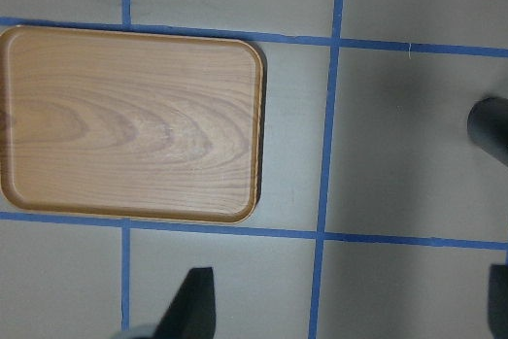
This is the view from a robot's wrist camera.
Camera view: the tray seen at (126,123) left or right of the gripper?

left

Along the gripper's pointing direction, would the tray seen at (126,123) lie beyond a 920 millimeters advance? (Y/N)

N

